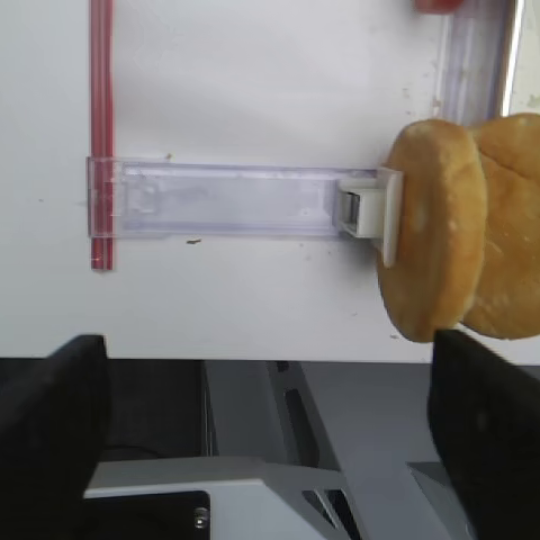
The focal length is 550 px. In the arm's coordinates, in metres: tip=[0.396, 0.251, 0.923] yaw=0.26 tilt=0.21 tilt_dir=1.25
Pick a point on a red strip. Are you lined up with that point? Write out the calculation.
Red strip: at (104, 208)
Spot straight below the gripper: (230, 236)
Offset right in the picture ≈ -0.060 m
Offset up in the picture ≈ 0.015 m
Picture right, in the arm's axes = (cos(yaw), sin(yaw)) = (cos(0.26), sin(0.26)) = (0.966, 0.257)
Picture up, in the arm's axes = (-sin(yaw), cos(yaw)) = (-0.257, 0.966)
Move = offset right * picture right + offset up * picture up = -0.060 * (0.966, 0.257) + 0.015 * (-0.257, 0.966) = (-0.062, -0.001) m
Goal = tip + move = (0.396, 0.251) + (-0.062, -0.001) = (0.334, 0.250) m
Distance to move = sqrt((-0.062)^2 + (-0.001)^2) = 0.062 m
Lined up (within 0.02 m)? 0.062 >= 0.02, so no
